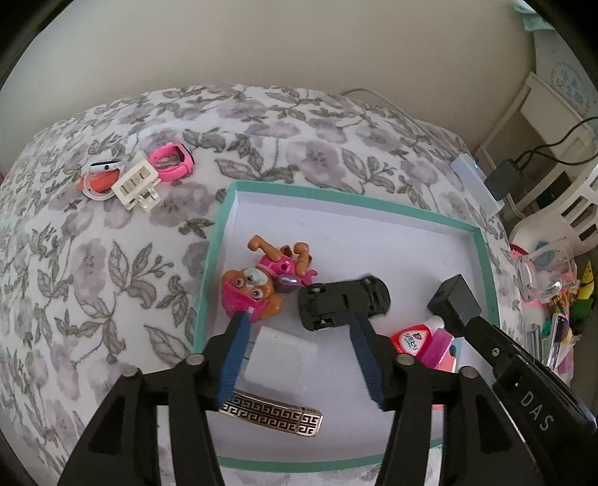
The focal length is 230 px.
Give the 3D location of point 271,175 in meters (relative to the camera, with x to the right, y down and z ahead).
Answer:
(-0.030, -0.090, 0.241)

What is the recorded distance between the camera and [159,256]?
7.40 inches

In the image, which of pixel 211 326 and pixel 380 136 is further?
pixel 380 136

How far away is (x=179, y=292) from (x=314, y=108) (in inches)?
12.75

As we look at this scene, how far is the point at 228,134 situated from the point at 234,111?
2.89 inches

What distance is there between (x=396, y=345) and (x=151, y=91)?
605 millimetres

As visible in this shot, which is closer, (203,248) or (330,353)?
(330,353)

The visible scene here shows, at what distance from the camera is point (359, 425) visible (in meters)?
0.148

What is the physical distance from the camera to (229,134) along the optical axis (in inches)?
9.81

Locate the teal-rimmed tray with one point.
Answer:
(441, 220)

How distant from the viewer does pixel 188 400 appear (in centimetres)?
5.4

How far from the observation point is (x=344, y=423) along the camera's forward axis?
149 mm

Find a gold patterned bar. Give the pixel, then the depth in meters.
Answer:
(276,415), 0.135 meters

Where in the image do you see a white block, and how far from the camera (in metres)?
(280, 359), 0.142 metres

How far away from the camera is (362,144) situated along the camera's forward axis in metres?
0.287

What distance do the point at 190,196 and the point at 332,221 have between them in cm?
14.9

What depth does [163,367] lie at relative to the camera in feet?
0.495

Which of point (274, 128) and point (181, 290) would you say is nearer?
point (181, 290)

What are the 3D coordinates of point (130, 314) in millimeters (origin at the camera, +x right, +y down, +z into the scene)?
(-151, 51, 162)

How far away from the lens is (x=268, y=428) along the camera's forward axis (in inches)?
5.57
